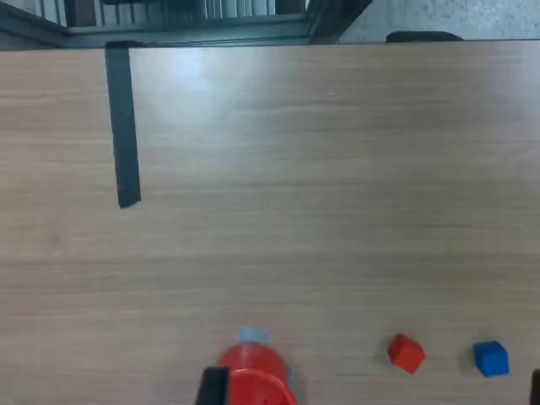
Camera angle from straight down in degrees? 10
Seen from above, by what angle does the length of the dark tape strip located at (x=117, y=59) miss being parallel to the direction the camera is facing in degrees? 4
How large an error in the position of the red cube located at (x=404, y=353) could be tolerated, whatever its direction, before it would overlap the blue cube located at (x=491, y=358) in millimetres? 60
